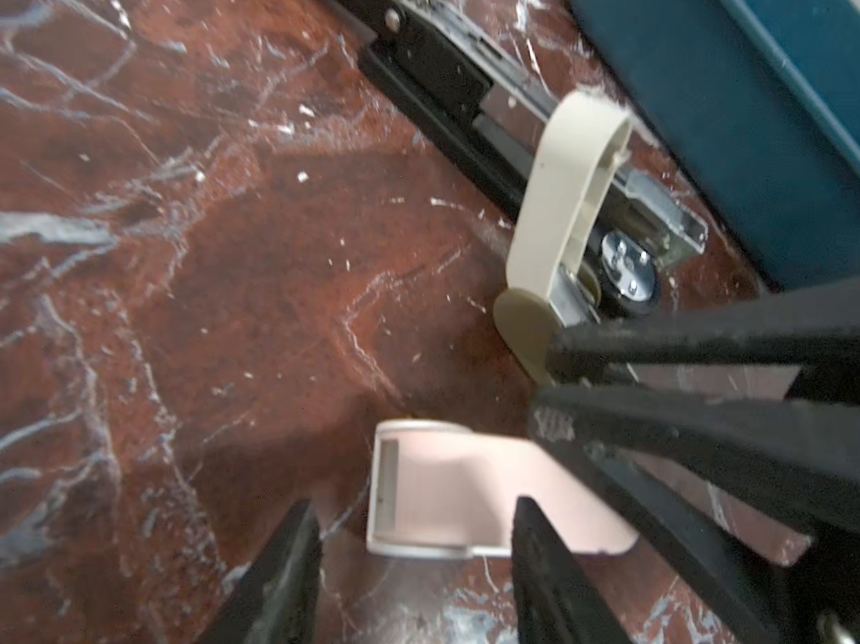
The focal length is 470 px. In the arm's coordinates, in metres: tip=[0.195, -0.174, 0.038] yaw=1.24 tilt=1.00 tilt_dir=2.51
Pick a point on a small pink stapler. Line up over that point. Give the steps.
Small pink stapler: pixel (442, 494)
Spot straight below the gripper: (390, 527)
Gap right in the picture ≈ 0.011 m
Gap up in the picture ≈ 0.006 m
Picture right, in the arm's axes = (cos(yaw), sin(yaw)) = (cos(1.24), sin(1.24)) = (0.325, 0.946)
Picture up, in the arm's axes = (-sin(yaw), cos(yaw)) = (-0.946, 0.325)
Move = gap right × picture right + gap up × picture up = 0.011 × (0.325, 0.946) + 0.006 × (-0.946, 0.325) = (-0.002, 0.012) m
Target = tip + move = (0.195, -0.174) + (-0.002, 0.012) = (0.193, -0.162) m
Length of the move = √((-0.002)² + 0.012²) = 0.012 m
Lined up before moving (within 0.02 m)? 0.012 < 0.02, so yes
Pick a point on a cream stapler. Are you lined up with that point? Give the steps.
Cream stapler: pixel (563, 198)
Spot straight below the gripper: (390, 527)
Gap right in the picture ≈ 0.035 m
Gap up in the picture ≈ 0.071 m
Picture right, in the arm's axes = (cos(yaw), sin(yaw)) = (cos(1.24), sin(1.24)) = (0.325, 0.946)
Picture up, in the arm's axes = (-sin(yaw), cos(yaw)) = (-0.946, 0.325)
Move = gap right × picture right + gap up × picture up = 0.035 × (0.325, 0.946) + 0.071 × (-0.946, 0.325) = (-0.056, 0.056) m
Target = tip + move = (0.195, -0.174) + (-0.056, 0.056) = (0.139, -0.118) m
Length of the move = √((-0.056)² + 0.056²) = 0.079 m
Lined up (within 0.02 m)? 0.079 ≥ 0.02, so no
